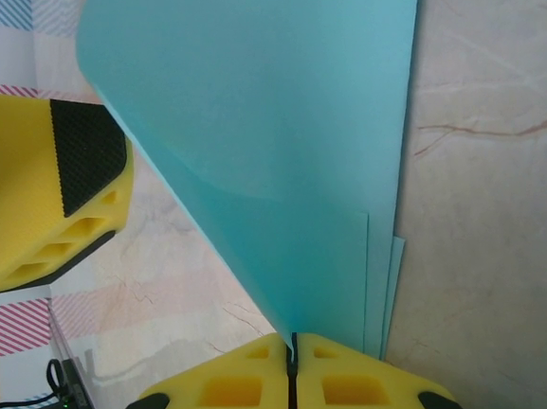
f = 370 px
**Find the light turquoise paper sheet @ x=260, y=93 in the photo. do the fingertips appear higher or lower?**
The fingertips are lower in the photo.

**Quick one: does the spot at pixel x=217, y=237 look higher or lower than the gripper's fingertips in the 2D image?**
In the 2D image, the spot at pixel x=217, y=237 appears higher than the gripper's fingertips.

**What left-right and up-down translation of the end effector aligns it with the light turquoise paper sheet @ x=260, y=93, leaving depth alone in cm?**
Correction is 0.8 cm left and 5.9 cm up.

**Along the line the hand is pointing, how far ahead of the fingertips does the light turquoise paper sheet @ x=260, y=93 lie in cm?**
Around 2.4 cm forward.

